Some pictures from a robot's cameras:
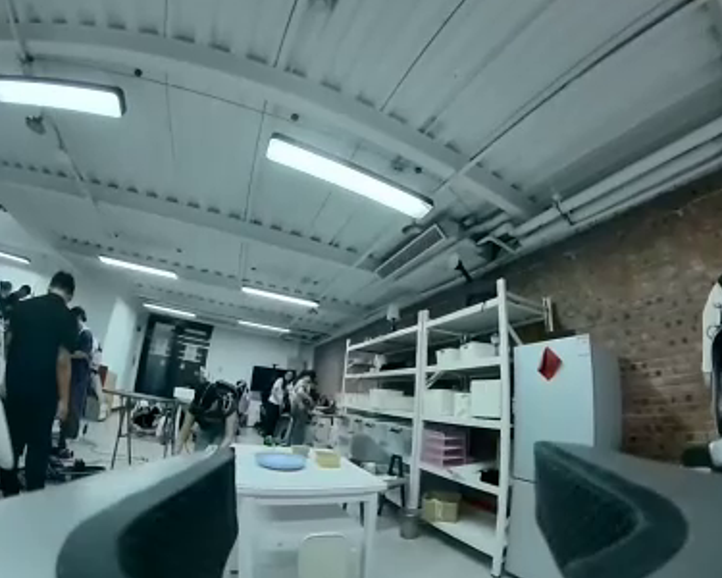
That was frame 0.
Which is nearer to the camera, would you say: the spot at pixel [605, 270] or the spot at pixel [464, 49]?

the spot at pixel [464, 49]

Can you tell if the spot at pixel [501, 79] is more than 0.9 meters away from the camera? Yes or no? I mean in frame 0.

yes

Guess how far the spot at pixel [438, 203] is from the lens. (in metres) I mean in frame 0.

2.68 meters

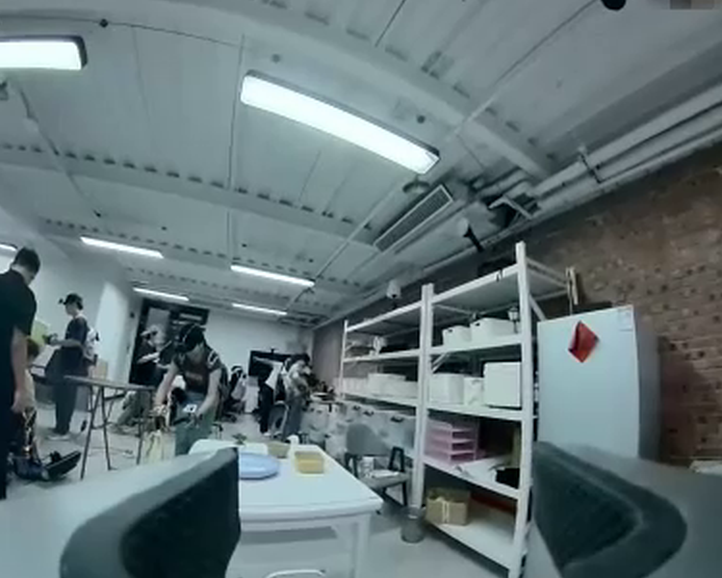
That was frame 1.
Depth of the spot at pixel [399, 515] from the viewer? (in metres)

2.14 meters

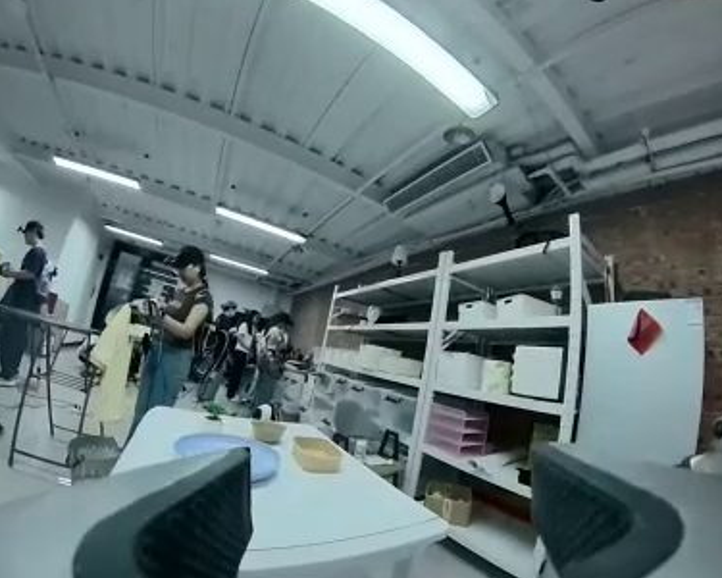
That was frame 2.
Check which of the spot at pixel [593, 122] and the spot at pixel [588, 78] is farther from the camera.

the spot at pixel [593, 122]

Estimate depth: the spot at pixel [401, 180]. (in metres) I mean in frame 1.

2.61 meters

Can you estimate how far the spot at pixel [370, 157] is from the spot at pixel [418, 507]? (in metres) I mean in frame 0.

3.09 meters

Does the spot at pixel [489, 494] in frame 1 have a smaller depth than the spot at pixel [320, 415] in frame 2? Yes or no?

yes

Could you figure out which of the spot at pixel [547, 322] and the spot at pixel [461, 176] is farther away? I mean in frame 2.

the spot at pixel [461, 176]

